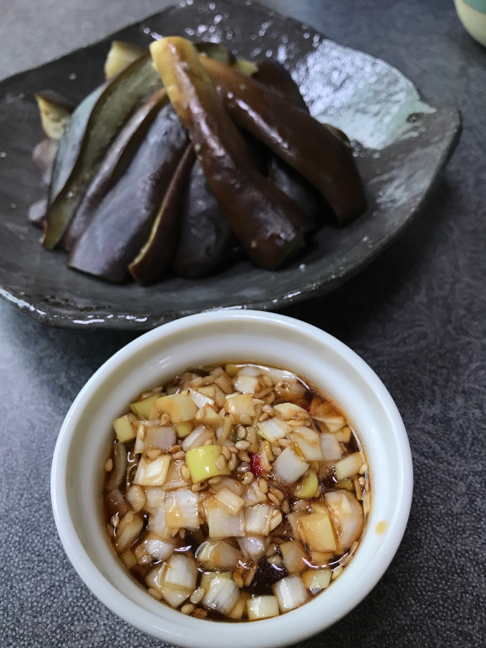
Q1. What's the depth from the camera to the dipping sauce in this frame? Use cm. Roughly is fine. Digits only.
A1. 15

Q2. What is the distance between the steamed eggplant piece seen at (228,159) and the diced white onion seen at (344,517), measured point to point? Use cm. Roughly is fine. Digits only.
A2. 13

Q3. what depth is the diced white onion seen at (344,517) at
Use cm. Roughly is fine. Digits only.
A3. 14

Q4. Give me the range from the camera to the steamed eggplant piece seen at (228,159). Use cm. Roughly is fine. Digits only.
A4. 21

